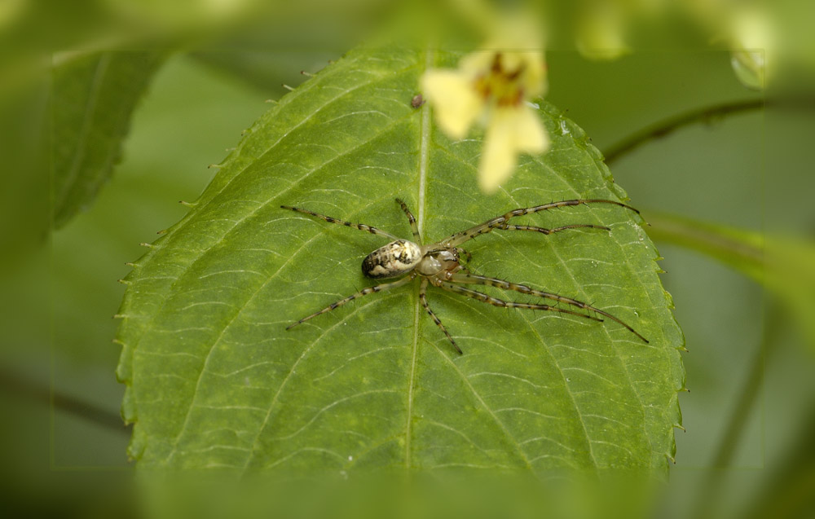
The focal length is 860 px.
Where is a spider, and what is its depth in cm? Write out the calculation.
Pixel: (450, 263)
Edge pixels: (284, 208), (636, 211)
Size in pixels = √((636 - 284)² + (211 - 208)²) = 352 px
True size ≈ 2.8 cm
Distance from the camera = focal length · true size / size in pixels = 860 · 2.8 / 352 = 6.8 cm
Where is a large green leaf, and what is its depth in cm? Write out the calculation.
Pixel: (387, 339)
Edge pixels: (126, 282), (676, 327)
Size in pixels = √((676 - 126)² + (327 - 282)²) = 552 px
True size ≈ 4.0 cm
Distance from the camera = focal length · true size / size in pixels = 860 · 4.0 / 552 = 6.2 cm
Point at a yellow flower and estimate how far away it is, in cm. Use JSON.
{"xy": [491, 106], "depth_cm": 5.1}
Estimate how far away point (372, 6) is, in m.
0.055
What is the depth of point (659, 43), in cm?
5.9
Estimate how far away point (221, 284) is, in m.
0.061
